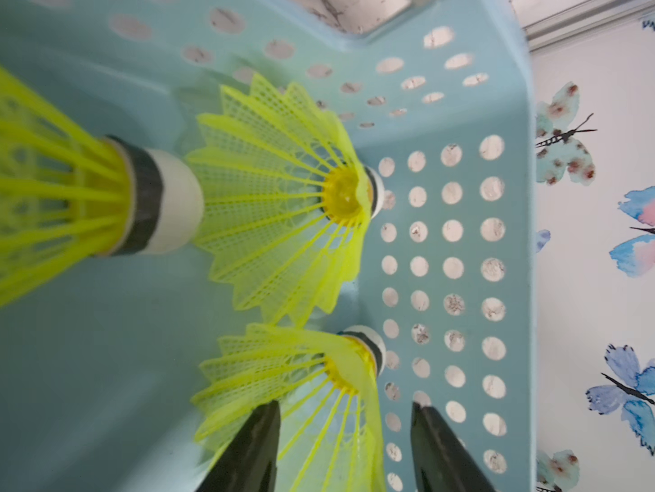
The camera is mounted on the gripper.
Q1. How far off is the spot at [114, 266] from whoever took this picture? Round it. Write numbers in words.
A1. nine centimetres

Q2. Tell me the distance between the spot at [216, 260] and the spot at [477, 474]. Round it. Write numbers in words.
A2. nine centimetres

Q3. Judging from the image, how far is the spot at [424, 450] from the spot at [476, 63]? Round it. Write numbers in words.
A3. ten centimetres

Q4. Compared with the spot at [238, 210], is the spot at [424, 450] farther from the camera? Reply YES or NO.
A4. NO

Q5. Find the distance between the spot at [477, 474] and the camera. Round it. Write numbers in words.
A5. six centimetres

